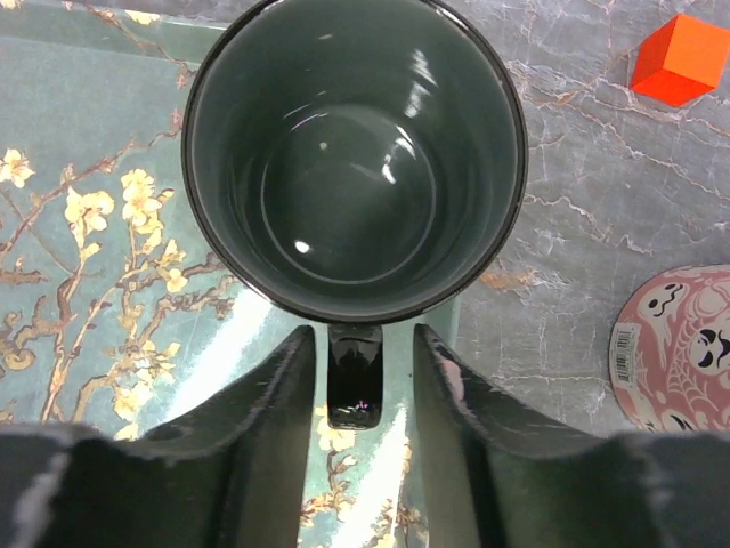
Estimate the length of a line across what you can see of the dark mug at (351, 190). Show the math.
Physical size: about 8.7 cm
Endpoints: (233, 271), (511, 82)
Apparent size = sqrt((511 - 233)^2 + (271 - 82)^2) = 336 px
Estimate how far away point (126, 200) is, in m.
0.21
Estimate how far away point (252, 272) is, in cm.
12.4
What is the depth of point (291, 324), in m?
0.21
